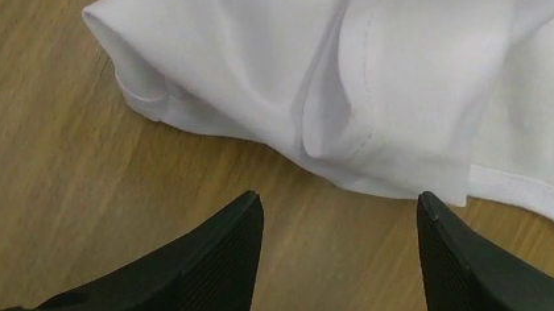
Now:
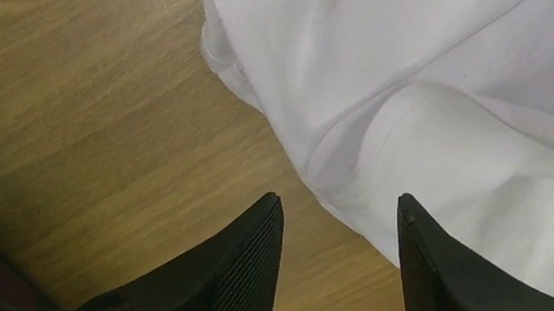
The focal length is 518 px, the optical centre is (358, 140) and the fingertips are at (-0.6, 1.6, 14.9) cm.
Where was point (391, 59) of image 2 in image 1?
out of view
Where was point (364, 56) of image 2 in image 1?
[292, 0]
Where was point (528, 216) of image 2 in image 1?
[550, 81]
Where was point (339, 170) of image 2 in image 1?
[338, 125]
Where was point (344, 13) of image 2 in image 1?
out of view
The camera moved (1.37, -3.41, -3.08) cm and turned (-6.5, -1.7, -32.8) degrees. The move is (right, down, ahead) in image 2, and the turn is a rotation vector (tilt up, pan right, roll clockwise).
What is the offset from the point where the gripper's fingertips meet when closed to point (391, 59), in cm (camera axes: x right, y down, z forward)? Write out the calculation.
Same point in image 1: out of view, so can't triangulate
Depth ≈ 18.9 cm
Right of the camera = (x − centre x) × depth / focal length = (391 − 358) × 18.9 / 518 = 1.2 cm
Down from the camera = (y − centre y) × depth / focal length = (59 − 140) × 18.9 / 518 = -3.0 cm
Offset = (right, down, depth) − fingertips = (1.2, -3.0, 18.9) − (-0.6, 1.6, 14.9) = (1.8, -4.6, 4.0) cm
If I closed now, would that point be between the fingertips? no
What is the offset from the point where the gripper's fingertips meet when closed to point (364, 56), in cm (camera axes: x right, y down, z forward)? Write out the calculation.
Same point in image 1: (292, 0)
Lens distortion: small
Corrected for the turn = (292, 0) rotated by (6.5, 1.7, 32.8) degrees = (411, -72)
Shift in y = -72 − 56 = -128 px
Pixels from centre = -72 − 140 = -212 px
Depth = (focal length × move down − pixels from centre × move ahead) / shift = (518 × (-3.41) − (-212) × (-3.08)) / (-128) = (-1766.38 − 652.96) / (-128) = -2419.34 / (-128) = 18.9 cm
Right of the camera = (x − centre x) × depth / focal length = (364 − 358) × 18.9 / 518 = 0.2 cm
Down from the camera = (y − centre y) × depth / focal length = (56 − 140) × 18.9 / 518 = -3.1 cm
Offset = (right, down, depth) − fingertips = (0.2, -3.1, 18.9) − (-0.6, 1.6, 14.9) = (0.8, -4.7, 4.0) cm
If I closed now, would that point be between the fingertips? no
